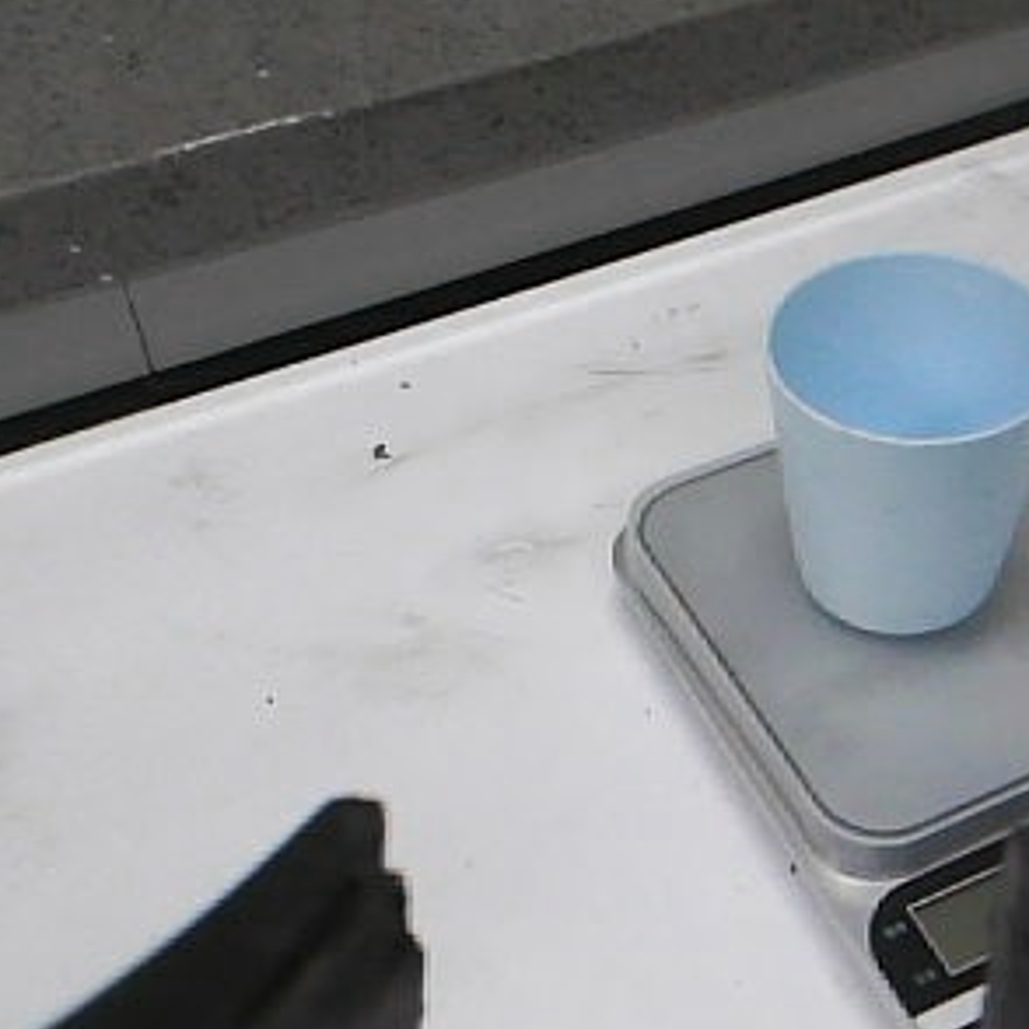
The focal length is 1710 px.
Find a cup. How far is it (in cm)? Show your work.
Pixel: (911, 362)
Edge pixels: (915, 253), (915, 631)
Size in the image = 631 − 253 = 378 px
Actual size ≈ 9.9 cm
Depth = focal length × actual size / size in the image = 1710 × 9.9 / 378 = 44.8 cm
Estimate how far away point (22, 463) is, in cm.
57.3
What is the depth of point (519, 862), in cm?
45.8
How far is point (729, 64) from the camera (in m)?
0.61
